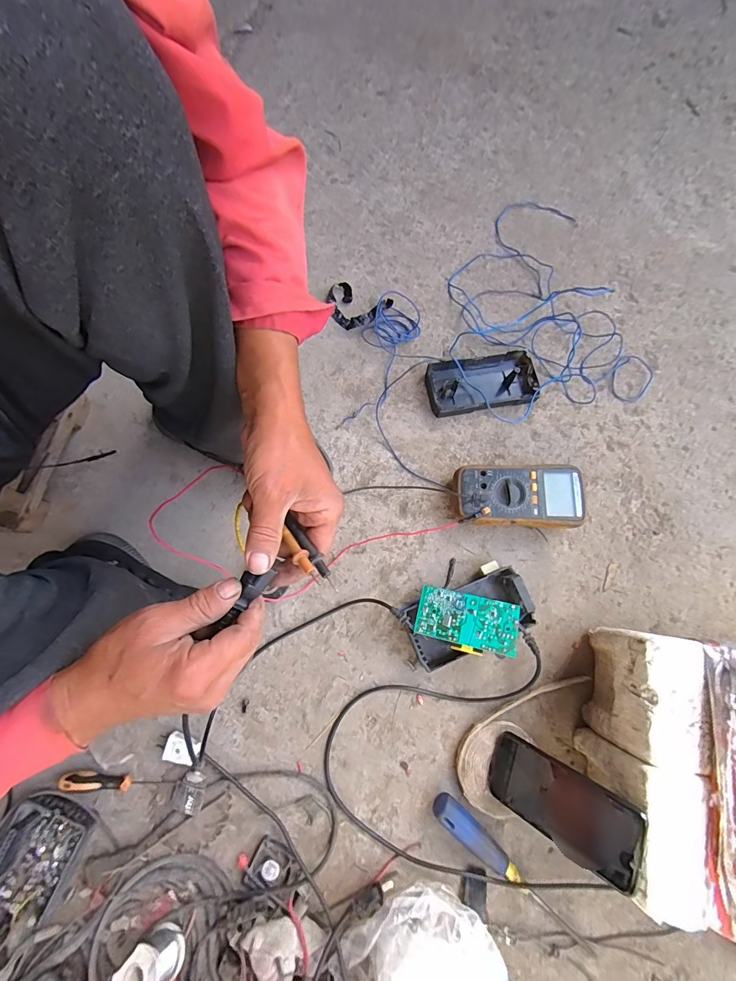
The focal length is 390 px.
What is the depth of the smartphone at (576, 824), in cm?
44.8
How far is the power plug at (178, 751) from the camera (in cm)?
52.4
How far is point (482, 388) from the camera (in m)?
0.610
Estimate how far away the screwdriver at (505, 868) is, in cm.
48.3
